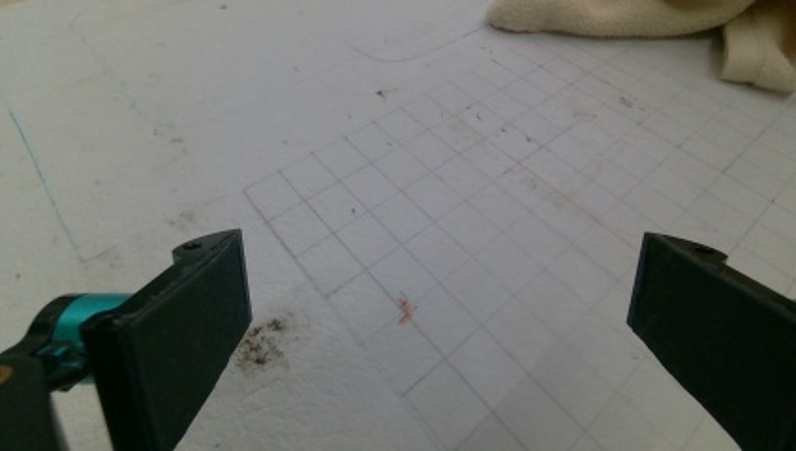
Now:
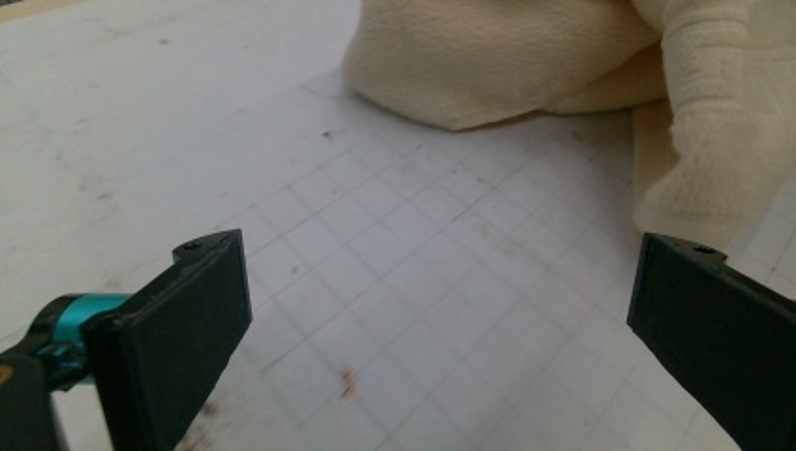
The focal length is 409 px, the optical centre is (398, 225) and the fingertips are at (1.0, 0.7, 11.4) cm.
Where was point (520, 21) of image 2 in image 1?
out of view
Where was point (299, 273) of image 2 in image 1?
[358, 212]
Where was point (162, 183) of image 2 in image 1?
[227, 131]
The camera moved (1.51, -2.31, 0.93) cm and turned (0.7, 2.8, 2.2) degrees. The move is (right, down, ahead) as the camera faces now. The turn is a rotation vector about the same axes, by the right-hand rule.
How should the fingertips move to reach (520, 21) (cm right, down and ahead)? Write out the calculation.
In image 1: out of view, so can't triangulate
Estimated depth ≈ 20.2 cm
Right of the camera = (x - centre x) * depth / focal length = (520 - 398) * 20.2 / 409 = 6.0 cm
Down from the camera = (y - centre y) * depth / focal length = (21 - 225) * 20.2 / 409 = -10.1 cm
Offset = (right, down, depth) - fingertips = (6.0, -10.1, 20.2) - (1.0, 0.7, 11.4) = (5.0, -10.8, 8.8) cm
Would the fingertips close on that exact spot? no
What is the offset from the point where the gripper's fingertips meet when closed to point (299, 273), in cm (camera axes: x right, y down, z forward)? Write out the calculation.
In image 1: (358, 212)
Lens distortion: small
Corrected for the turn = (358, 212) rotated by (-0.7, -2.8, -2.2) degrees = (337, 219)
Disparity in y = 219 - 273 = -54 px
Pixels from centre = 219 - 225 = -6 px
Depth = (focal length * move down - pixels from centre * move ahead) / disparity = (409 * (-2.31) - (-6) * 0.93) / (-54) = (-944.79 - (-5.58)) / (-54) = -939.21 / (-54) = 17.4 cm
Right of the camera = (x - centre x) * depth / focal length = (299 - 398) * 17.4 / 409 = -4.2 cm
Down from the camera = (y - centre y) * depth / focal length = (273 - 225) * 17.4 / 409 = 2.0 cm
Offset = (right, down, depth) - fingertips = (-4.2, 2.0, 17.4) - (1.0, 0.7, 11.4) = (-5.2, 1.3, 6.0) cm
Would the fingertips close on that exact spot? no
